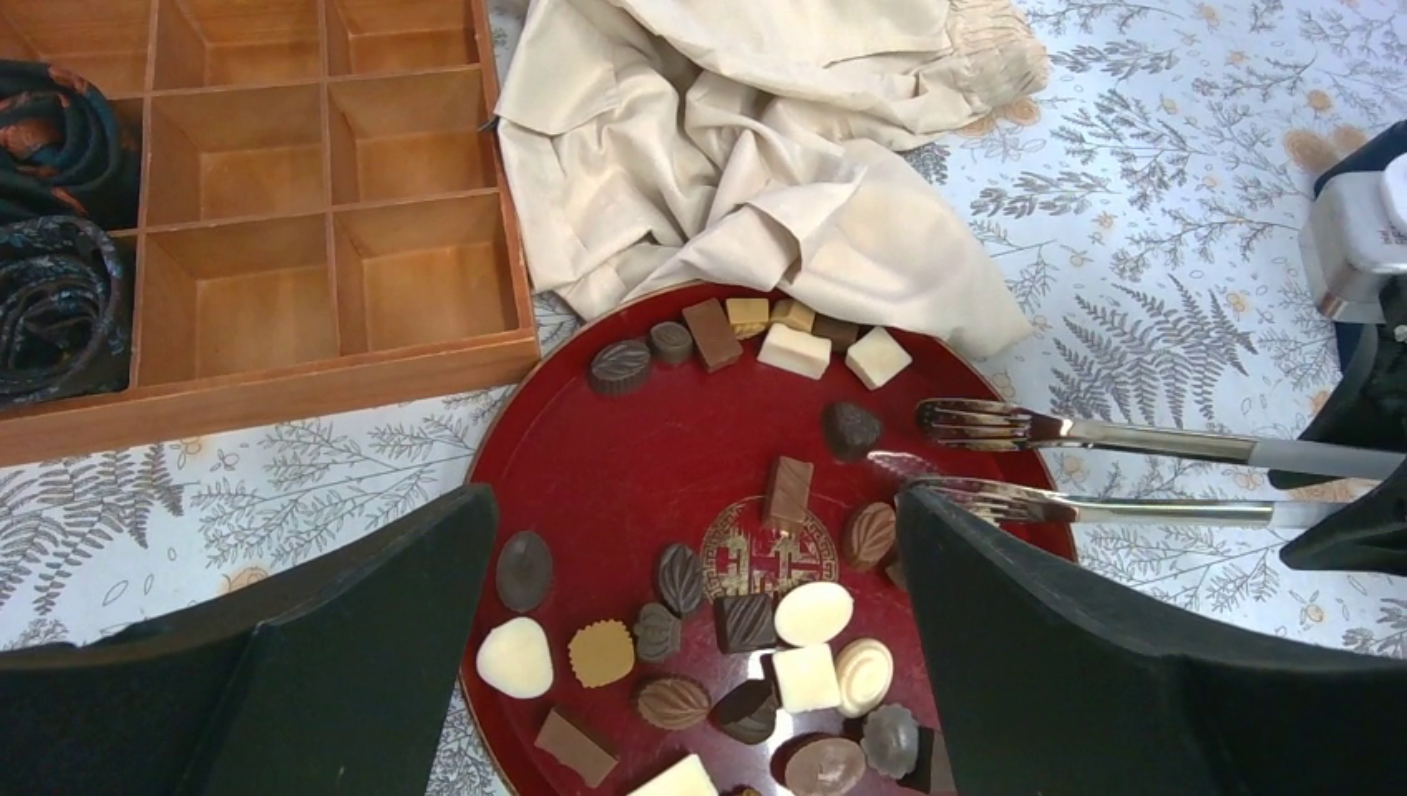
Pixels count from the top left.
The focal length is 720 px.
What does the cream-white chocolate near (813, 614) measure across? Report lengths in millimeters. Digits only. 28
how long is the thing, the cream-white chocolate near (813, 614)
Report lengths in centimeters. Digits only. 4.0
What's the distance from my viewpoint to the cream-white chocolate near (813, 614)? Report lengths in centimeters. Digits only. 33.3
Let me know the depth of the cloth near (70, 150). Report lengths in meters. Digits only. 0.324
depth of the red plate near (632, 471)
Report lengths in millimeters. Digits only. 362
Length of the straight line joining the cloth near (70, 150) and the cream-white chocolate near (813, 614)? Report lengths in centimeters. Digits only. 40.4
